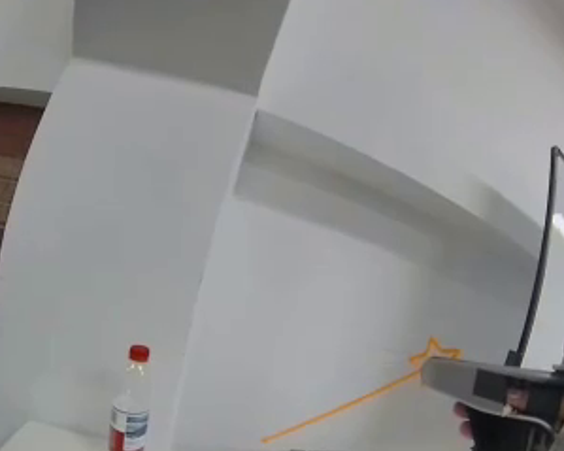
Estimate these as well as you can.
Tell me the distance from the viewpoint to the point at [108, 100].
It's roughly 19.0 in from the lens.
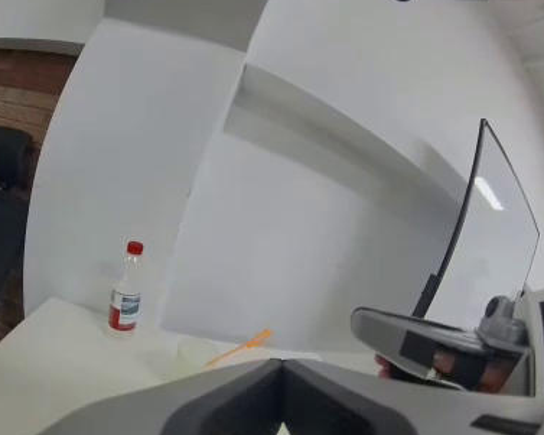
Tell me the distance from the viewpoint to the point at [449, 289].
It's roughly 22.1 in from the lens.
